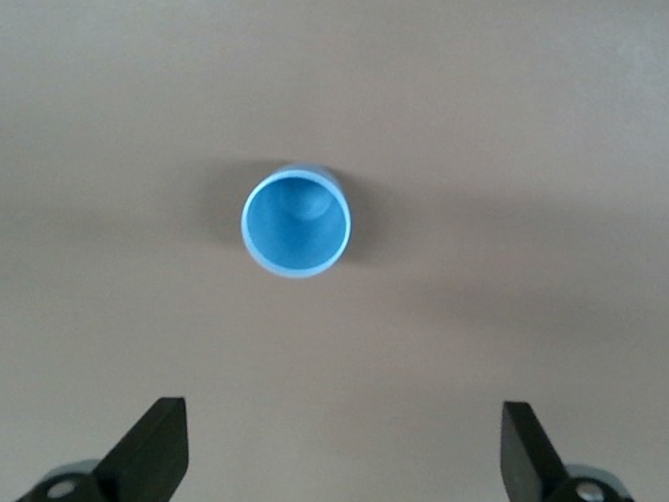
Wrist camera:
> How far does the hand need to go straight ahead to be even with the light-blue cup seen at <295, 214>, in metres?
0.334 m
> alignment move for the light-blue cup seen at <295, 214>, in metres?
0.067 m left; 0.024 m up
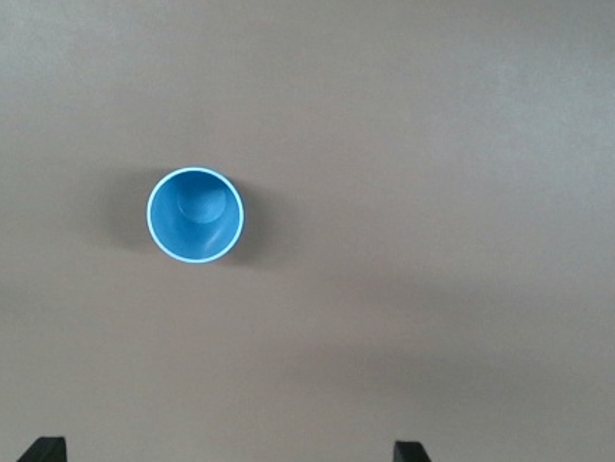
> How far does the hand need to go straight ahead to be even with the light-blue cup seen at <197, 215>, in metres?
0.403 m
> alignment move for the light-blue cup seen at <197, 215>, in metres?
0.060 m left; 0.048 m up
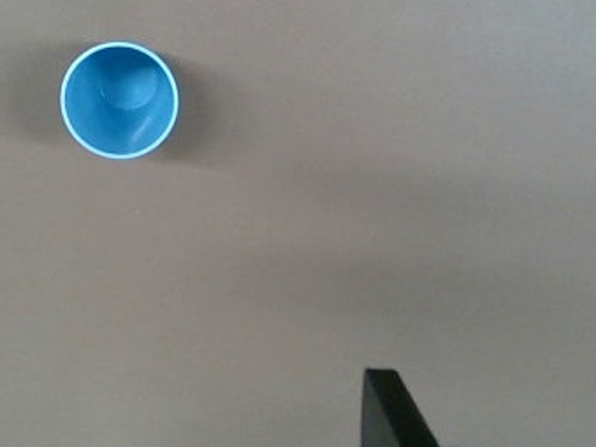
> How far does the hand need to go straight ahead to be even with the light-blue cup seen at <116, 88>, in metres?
0.402 m
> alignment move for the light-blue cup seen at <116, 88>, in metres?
0.064 m left; 0.051 m up
